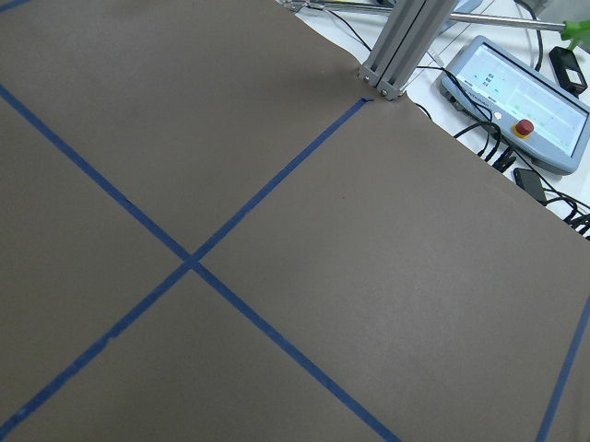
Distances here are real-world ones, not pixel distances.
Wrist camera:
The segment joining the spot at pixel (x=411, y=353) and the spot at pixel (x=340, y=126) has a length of 30.1 cm.
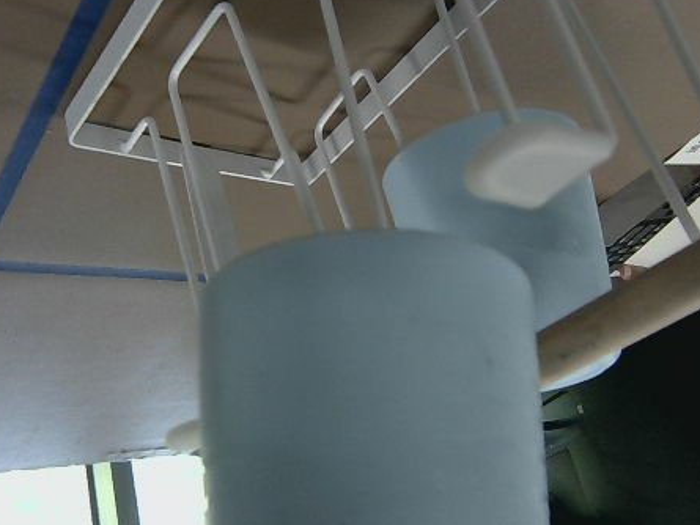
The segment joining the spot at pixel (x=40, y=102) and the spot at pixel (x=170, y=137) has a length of 6.1 cm.
